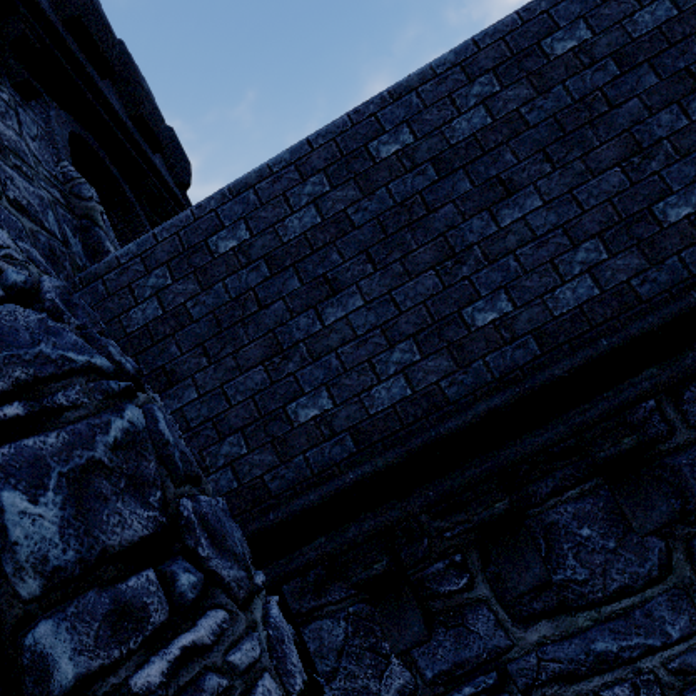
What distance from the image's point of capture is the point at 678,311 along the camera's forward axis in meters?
3.48

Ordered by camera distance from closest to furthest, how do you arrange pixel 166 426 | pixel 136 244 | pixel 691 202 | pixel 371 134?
pixel 166 426 < pixel 691 202 < pixel 371 134 < pixel 136 244

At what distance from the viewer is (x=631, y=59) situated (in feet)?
11.8

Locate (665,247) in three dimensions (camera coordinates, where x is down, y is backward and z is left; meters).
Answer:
(-0.71, -3.54, -2.21)

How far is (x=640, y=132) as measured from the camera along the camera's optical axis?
141 inches

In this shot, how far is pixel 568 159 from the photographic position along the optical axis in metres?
3.70

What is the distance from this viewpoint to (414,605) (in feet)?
14.0

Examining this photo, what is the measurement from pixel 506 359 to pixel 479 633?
7.03 ft

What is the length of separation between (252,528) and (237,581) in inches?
55.0

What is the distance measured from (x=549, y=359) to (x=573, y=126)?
5.66 ft

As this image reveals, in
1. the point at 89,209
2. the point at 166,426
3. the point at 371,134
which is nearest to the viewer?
the point at 166,426

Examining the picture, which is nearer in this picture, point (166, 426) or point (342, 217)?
point (166, 426)

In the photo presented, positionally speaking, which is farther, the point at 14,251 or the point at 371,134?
the point at 371,134

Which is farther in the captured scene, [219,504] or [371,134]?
[371,134]

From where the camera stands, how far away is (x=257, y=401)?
13.9 ft

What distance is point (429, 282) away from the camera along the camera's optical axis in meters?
3.93

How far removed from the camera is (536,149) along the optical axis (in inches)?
148

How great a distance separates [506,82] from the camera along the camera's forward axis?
12.5 feet

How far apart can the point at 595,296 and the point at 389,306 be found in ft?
4.81

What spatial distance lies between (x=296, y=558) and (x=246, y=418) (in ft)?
3.61

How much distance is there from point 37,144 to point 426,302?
4603 millimetres

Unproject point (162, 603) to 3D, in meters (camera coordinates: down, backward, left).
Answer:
(1.04, -2.39, 0.76)

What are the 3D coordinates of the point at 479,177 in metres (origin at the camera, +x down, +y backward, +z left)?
(-1.29, -3.85, -1.00)
